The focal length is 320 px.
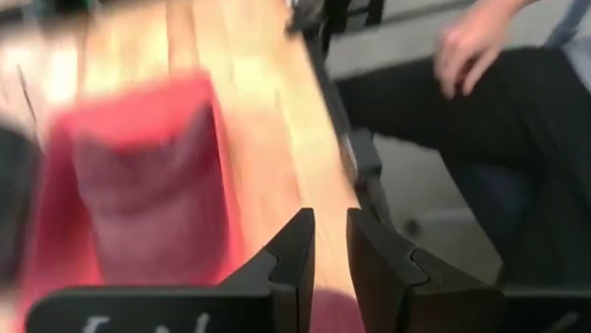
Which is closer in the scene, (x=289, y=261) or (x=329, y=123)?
(x=289, y=261)

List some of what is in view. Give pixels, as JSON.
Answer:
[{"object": "red bin", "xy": [133, 176]}]

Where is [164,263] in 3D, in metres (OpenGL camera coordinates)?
(-0.127, -0.094, -0.310)

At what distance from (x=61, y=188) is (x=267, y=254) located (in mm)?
365

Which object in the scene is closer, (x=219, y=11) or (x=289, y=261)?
(x=289, y=261)

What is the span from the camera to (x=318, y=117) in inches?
15.59

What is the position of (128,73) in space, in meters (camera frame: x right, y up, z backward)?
(-0.256, 0.143, -0.495)

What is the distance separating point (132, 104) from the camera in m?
0.374

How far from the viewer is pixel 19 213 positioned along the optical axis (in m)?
0.328

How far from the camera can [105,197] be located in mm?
340

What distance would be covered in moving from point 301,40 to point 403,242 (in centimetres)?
44.8

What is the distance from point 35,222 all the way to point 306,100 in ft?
1.030

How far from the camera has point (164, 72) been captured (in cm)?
48.7

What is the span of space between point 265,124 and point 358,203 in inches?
5.98

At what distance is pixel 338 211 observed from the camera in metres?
0.337

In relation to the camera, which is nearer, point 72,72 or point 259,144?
point 259,144

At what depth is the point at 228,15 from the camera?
53.2 cm

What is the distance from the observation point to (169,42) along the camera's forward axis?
1.706ft
